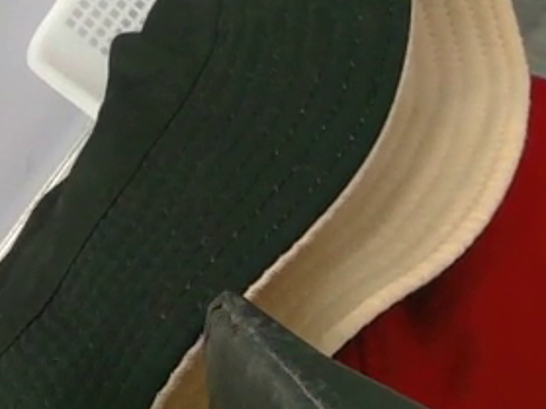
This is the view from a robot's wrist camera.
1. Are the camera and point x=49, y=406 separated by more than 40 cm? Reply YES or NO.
NO
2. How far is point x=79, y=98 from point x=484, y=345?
48.6 cm
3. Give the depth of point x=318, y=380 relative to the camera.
10.3 cm
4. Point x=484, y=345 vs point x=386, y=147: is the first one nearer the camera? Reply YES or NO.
NO
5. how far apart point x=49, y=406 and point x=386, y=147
8.9 cm
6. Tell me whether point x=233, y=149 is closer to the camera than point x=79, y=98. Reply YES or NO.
YES
